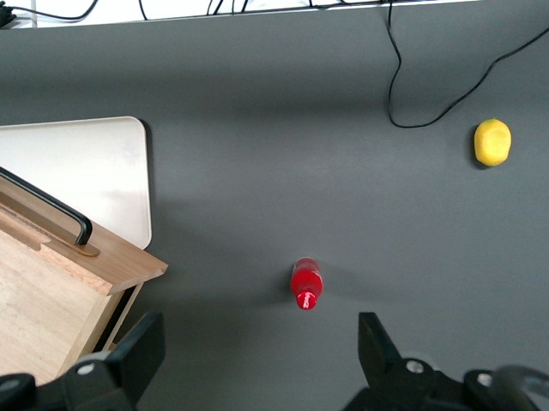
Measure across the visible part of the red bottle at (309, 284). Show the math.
True span ≈ 5.0 cm
Edge pixels: (290, 284), (322, 284)
Span in the image = 322 - 290 = 32 px
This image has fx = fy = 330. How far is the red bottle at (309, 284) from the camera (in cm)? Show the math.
Distance from the camera = focal length · true span / span in the image = 330 · 5.0 / 32 = 51.6 cm
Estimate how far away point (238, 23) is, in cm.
62.9
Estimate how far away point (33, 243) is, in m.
0.36
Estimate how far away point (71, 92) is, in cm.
65.7
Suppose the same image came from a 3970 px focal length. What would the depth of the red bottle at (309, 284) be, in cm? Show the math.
Distance from the camera = focal length · true span / span in the image = 3970 · 5.0 / 32 = 620.3 cm
